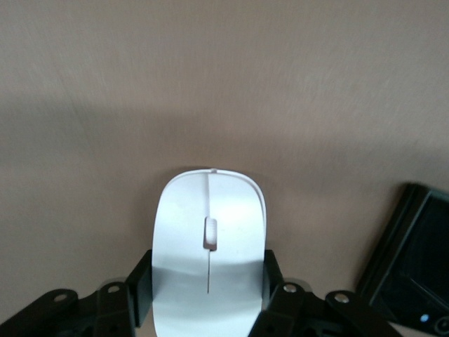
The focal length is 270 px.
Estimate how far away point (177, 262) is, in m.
0.14
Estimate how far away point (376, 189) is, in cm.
15.6
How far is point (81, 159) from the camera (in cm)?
14.7
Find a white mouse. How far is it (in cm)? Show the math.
Location: (211, 222)
Edges: (152, 253), (263, 253)
Apparent size = 263 - 152 = 111 px
Real size ≈ 5.7 cm
Distance from the camera = focal length · real size / apparent size = 270 · 5.7 / 111 = 13.9 cm
